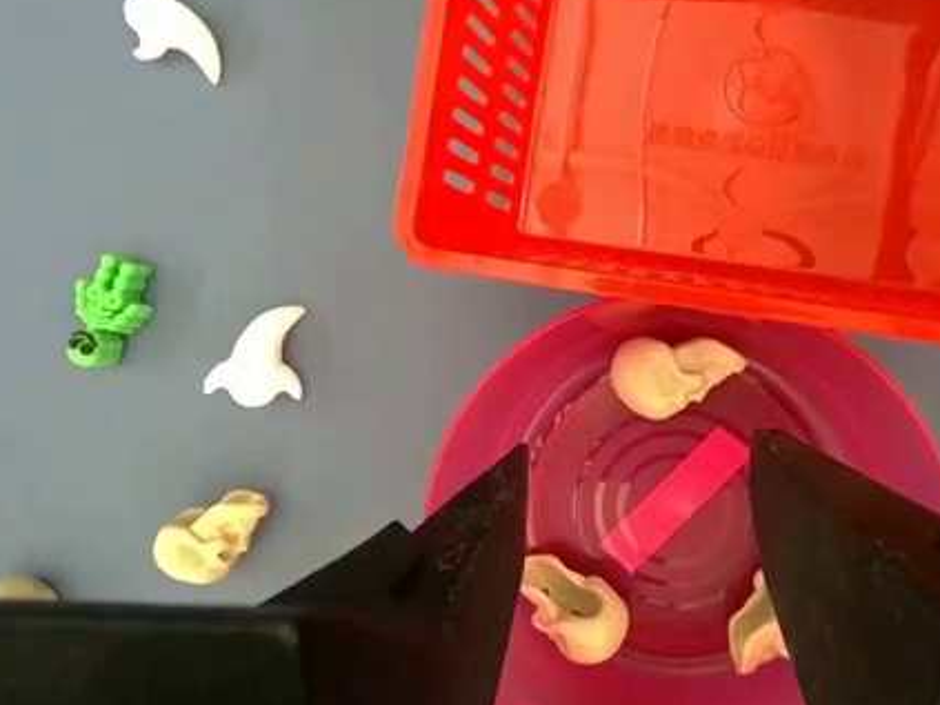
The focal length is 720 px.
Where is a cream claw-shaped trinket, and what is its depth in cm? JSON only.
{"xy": [581, 610], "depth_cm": 19.1}
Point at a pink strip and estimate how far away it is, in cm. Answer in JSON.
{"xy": [698, 477], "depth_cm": 19.9}
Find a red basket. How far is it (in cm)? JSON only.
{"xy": [847, 130], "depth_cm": 19.2}
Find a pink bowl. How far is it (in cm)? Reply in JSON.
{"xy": [812, 390], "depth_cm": 18.4}
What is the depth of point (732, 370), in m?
0.185
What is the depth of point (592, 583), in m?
0.193
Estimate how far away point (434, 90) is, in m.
0.150
